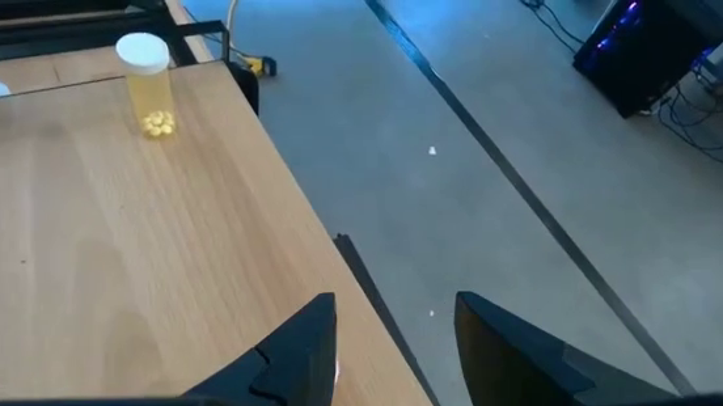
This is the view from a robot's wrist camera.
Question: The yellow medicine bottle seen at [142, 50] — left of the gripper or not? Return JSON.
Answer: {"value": true}

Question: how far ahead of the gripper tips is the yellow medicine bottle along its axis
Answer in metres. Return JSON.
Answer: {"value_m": 0.159}

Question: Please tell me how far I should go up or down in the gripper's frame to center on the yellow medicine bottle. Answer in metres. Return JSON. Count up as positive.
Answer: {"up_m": 0.070}

